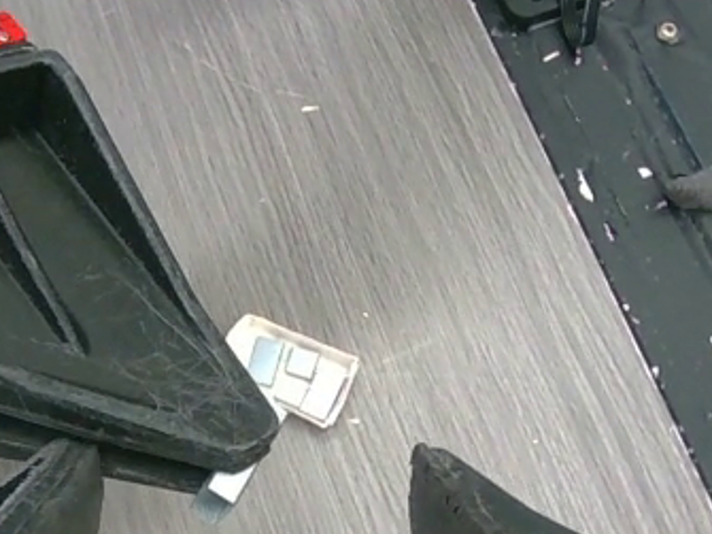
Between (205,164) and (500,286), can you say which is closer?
(500,286)

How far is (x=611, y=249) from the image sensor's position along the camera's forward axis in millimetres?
394

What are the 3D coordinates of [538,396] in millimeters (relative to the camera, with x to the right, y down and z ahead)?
(79, 57, 369)

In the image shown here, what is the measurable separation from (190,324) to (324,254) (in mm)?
252

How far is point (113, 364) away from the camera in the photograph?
0.133m

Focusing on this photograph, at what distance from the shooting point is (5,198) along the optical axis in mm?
145

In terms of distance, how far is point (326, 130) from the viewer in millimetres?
421

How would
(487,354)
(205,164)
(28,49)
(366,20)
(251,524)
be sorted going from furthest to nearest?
(366,20), (205,164), (487,354), (251,524), (28,49)

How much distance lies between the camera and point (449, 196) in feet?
1.331

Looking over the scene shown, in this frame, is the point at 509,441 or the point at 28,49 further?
the point at 509,441

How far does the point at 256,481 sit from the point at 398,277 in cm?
11.4

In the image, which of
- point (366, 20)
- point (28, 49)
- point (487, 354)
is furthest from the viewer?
point (366, 20)

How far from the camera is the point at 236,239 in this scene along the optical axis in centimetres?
40.0

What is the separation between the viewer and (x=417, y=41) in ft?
1.439

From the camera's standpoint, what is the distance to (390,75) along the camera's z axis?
432 millimetres

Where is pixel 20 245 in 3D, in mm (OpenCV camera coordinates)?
(-56, -4, 136)

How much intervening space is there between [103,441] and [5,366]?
23mm

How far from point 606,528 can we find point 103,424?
0.274 m

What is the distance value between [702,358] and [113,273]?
30.2 centimetres

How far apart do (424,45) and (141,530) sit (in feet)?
0.894

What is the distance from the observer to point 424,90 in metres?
0.428

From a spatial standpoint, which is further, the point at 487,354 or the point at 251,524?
the point at 487,354

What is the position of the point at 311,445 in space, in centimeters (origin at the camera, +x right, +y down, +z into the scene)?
(-2.0, 7.9, 36.2)
